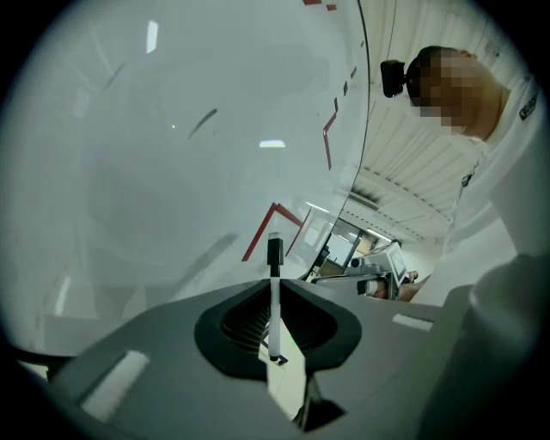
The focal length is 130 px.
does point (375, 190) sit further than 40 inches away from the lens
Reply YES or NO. YES
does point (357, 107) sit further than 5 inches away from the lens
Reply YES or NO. YES
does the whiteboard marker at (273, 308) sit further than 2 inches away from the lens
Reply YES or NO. YES
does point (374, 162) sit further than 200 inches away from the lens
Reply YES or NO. NO
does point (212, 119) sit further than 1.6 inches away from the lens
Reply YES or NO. YES
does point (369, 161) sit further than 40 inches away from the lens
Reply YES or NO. YES
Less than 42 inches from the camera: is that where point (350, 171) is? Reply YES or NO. YES
